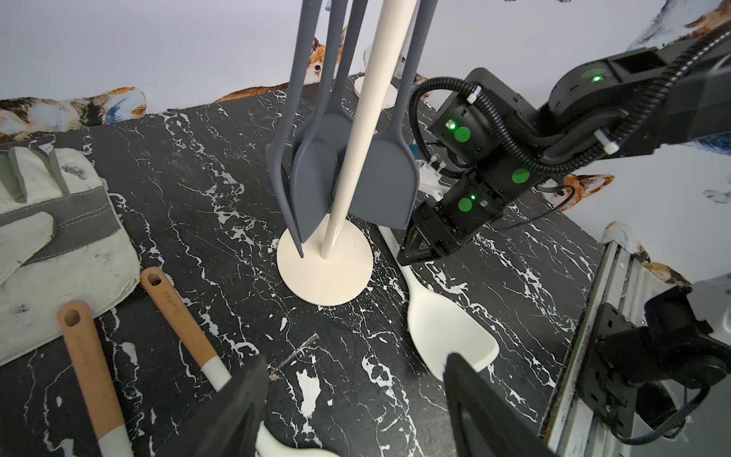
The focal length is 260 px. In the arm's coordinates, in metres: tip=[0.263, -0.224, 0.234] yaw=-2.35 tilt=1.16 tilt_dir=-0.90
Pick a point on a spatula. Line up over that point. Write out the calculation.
Spatula: at (445, 332)
Going straight down, the gripper lands at: (300, 414)
Offset right in the picture ≈ 0.172 m
Offset up in the picture ≈ 0.083 m
Picture right, in the arm's axes = (cos(yaw), sin(yaw)) = (cos(-2.35), sin(-2.35)) = (-0.703, -0.711)
Picture up, in the arm's axes = (-sin(yaw), cos(yaw)) = (0.711, -0.703)
Move = offset right × picture right + offset up × picture up = 0.172 × (-0.703, -0.711) + 0.083 × (0.711, -0.703) = (-0.062, -0.181) m
Target = tip + move = (0.263, -0.224) + (-0.062, -0.181) = (0.201, -0.405) m
Distance to move = √((-0.062)² + (-0.181)²) = 0.191 m
Lined up already (within 0.02 m)? 0.191 ≥ 0.02, so no
